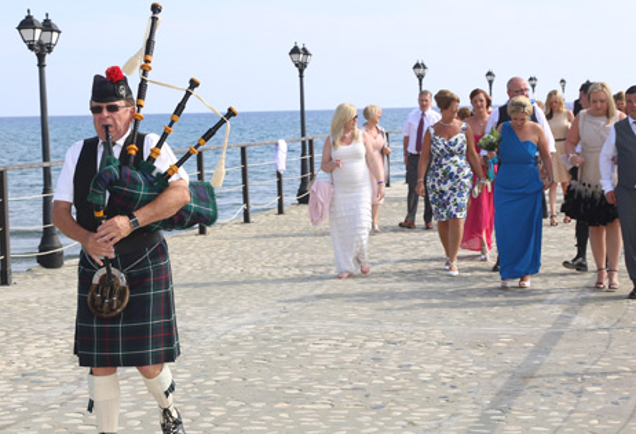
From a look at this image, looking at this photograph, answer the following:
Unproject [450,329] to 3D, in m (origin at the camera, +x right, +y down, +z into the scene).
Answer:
(0.96, 0.82, 8.22)

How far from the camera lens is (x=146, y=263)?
4.90 m

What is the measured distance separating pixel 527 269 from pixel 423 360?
3110 mm

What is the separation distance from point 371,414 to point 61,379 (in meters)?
2.09

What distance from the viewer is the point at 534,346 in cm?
756

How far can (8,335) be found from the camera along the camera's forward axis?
27.6ft

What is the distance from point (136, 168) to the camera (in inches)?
188

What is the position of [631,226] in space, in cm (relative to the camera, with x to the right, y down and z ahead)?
(258, 8, 937)

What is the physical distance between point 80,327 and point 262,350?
109 inches

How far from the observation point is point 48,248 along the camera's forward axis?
1257 centimetres

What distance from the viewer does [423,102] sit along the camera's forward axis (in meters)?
15.5

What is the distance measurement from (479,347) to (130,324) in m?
3.30

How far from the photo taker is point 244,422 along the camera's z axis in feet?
18.8

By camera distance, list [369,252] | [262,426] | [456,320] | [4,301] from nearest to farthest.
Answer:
[262,426]
[456,320]
[4,301]
[369,252]

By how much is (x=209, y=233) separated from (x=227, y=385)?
965 centimetres

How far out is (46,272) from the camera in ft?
40.7

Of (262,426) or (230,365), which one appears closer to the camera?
(262,426)

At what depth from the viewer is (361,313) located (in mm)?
9015

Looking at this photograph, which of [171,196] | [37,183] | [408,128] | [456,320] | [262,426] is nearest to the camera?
[171,196]

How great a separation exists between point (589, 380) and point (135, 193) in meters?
3.14

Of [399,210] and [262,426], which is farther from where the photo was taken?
[399,210]

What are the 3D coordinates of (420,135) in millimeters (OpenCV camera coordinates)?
(1396, -1106, 15472)

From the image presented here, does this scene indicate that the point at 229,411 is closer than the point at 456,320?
Yes
